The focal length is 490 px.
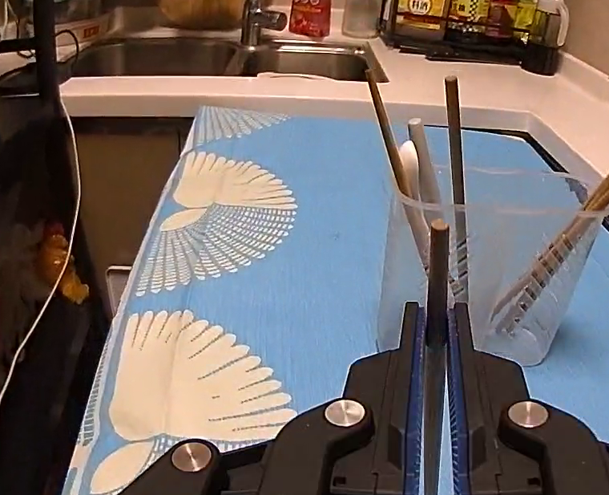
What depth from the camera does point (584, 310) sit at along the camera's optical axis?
0.416 meters

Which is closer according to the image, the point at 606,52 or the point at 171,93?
the point at 171,93

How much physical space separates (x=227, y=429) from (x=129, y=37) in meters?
1.095

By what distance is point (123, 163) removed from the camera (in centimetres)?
79.8

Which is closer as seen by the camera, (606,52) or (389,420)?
(389,420)

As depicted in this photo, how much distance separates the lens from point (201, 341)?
0.389 m

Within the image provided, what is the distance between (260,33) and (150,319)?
928 mm

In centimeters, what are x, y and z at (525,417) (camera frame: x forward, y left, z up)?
(7.2, -3.5, -2.9)

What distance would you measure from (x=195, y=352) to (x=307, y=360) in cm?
8.8

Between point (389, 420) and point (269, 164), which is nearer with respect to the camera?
point (389, 420)

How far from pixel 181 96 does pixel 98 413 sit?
0.528m

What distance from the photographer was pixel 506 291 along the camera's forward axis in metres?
0.325

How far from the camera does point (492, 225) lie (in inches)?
11.52

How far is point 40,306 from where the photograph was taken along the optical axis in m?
0.844

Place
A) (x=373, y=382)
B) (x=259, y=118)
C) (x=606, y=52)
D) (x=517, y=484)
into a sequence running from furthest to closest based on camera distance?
(x=606, y=52) > (x=259, y=118) > (x=373, y=382) > (x=517, y=484)

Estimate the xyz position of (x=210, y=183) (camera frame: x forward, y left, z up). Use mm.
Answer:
(589, 116, 74)

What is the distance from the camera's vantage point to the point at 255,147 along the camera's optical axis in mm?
662

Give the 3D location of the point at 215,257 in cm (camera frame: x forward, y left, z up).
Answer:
(47.7, 8.7, -1.1)

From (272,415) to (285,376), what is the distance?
0.124ft

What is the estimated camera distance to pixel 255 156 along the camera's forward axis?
64.7 centimetres

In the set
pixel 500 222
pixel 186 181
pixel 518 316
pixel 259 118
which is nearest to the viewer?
pixel 500 222

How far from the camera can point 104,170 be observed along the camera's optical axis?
2.639 ft

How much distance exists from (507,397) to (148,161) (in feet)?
2.605
